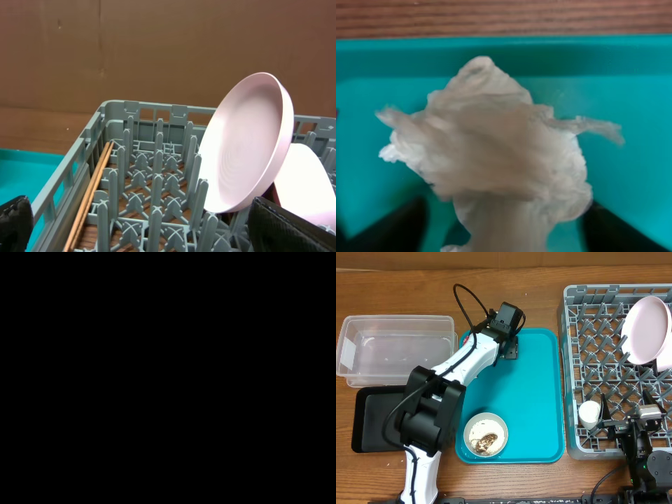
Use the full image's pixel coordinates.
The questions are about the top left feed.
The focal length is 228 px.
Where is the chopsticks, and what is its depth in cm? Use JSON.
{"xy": [92, 185], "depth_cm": 33.4}
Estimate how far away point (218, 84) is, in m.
0.568
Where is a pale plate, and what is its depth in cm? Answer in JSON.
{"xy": [246, 140], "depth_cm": 28.6}
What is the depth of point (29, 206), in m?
0.093
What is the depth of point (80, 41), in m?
0.555
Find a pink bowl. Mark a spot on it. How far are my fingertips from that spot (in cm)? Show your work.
Where the fingertips would meet: at (138, 208), depth ≈ 9.5 cm
Pink bowl: at (306, 185), depth ≈ 21.4 cm
Ahead = object depth − fingertip depth = 21.4 − 9.5 = 11.9 cm
Right of the fingertips ≈ 15.9 cm
Down from the fingertips ≈ 2.3 cm
Straight-line distance = √(ahead² + right² + down²) = √(11.9² + 15.9² + 2.3²) = 20.0 cm
